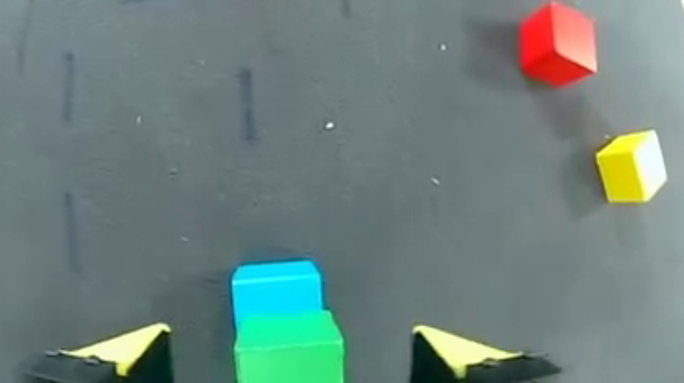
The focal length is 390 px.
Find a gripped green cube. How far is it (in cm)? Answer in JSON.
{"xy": [286, 354], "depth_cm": 9.8}
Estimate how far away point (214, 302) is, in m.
0.156
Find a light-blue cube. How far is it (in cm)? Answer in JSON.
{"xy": [266, 290], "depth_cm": 12.8}
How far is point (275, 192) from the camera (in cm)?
15.9
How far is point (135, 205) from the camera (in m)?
0.155
